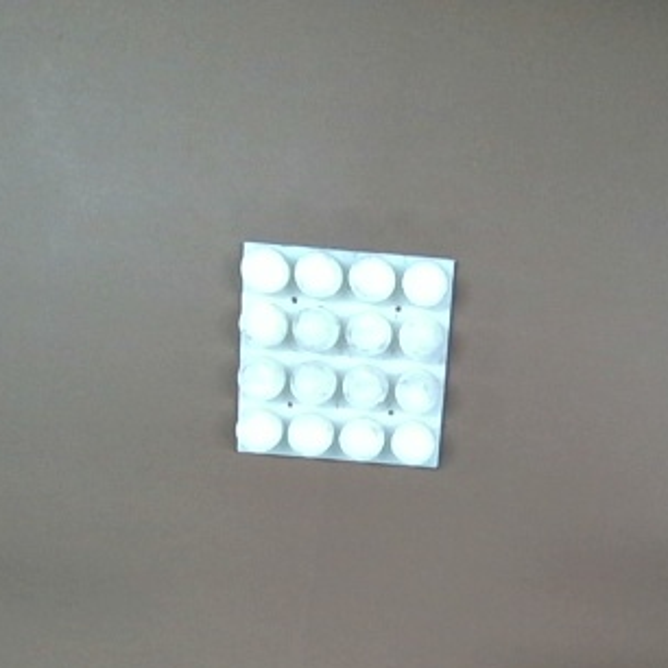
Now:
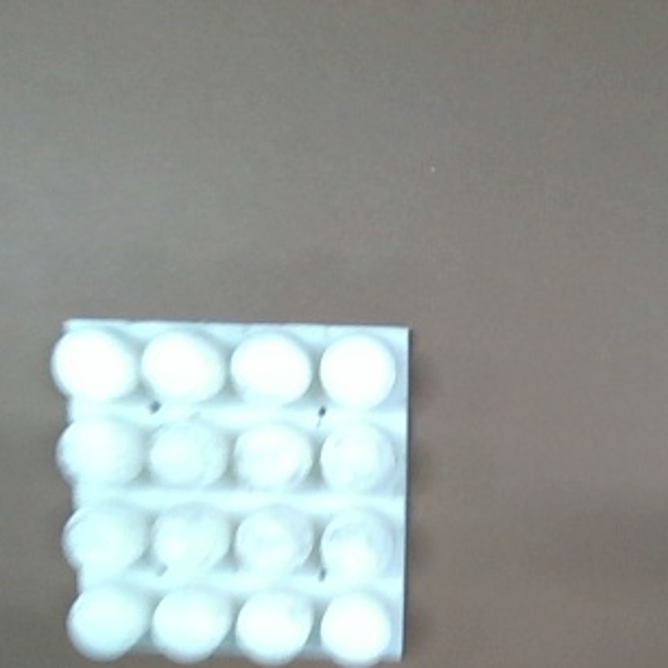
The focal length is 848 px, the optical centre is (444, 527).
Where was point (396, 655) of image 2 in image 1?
[434, 464]
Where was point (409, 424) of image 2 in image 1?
[451, 320]
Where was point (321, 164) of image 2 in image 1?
[409, 156]
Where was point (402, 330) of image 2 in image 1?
[451, 261]
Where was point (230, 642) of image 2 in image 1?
[333, 450]
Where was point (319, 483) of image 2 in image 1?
[396, 351]
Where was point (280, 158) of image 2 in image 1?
[384, 151]
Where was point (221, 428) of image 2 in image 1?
[337, 315]
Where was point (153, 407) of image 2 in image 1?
[293, 299]
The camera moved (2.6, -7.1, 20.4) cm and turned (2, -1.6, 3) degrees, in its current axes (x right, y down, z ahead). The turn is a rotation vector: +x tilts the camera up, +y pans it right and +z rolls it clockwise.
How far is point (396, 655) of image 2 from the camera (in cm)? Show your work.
In image 1: (434, 464)
Lens distortion: small
With the camera's turn undone = (434, 464) rotated by (-2, 1.6, -3) degrees = (455, 494)
Disparity in y = 494 − 655 = -161 px
Pixels from centre = 494 − 527 = -33 px
Depth = (focal length × move down − pixels from centre × move ahead) / disparity = (848 × (-7.1) − (-33) × 20.4) / (-161) = (-6020.8 − (-673.2)) / (-161) = -5347.6 / (-161) = 33.2 cm
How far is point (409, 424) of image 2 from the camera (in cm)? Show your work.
In image 1: (451, 320)
Lens distortion: small
With the camera's turn undone = (451, 320) rotated by (-2, 1.6, -3) degrees = (465, 350)
Disparity in y = 350 − 424 = -74 px
Pixels from centre = 350 − 527 = -177 px
Depth = (focal length × move down − pixels from centre × move ahead) / disparity = (848 × (-7.1) − (-177) × 20.4) / (-74) = (-6020.8 − (-3610.8)) / (-74) = -2410 / (-74) = 32.6 cm
